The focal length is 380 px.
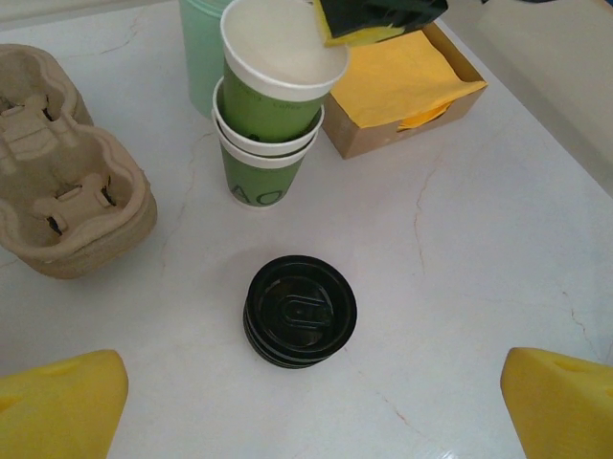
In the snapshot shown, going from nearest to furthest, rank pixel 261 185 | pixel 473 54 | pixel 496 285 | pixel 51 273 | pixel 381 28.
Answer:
1. pixel 381 28
2. pixel 51 273
3. pixel 261 185
4. pixel 496 285
5. pixel 473 54

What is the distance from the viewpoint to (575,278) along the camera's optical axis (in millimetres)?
440

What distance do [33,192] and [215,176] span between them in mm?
164

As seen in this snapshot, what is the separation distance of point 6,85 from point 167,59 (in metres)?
0.18

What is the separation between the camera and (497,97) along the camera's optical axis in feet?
1.83

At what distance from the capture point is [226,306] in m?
0.35

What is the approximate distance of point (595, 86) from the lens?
535 millimetres

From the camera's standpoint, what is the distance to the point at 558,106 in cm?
58.5

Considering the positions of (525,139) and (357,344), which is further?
(525,139)

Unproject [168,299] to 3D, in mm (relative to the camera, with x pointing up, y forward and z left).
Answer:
(-65, 342, 127)

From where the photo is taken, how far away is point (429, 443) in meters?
0.33

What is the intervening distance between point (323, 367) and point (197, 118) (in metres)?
0.31

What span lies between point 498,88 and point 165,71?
0.48m

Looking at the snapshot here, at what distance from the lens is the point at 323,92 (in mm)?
256

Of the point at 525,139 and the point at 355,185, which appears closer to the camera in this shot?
the point at 355,185

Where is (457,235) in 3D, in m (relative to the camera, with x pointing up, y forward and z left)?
(-0.008, 0.434, -0.173)

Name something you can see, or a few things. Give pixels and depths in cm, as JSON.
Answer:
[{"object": "brown cardboard cup carrier", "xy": [67, 201], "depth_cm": 31.5}]

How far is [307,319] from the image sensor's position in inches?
12.31
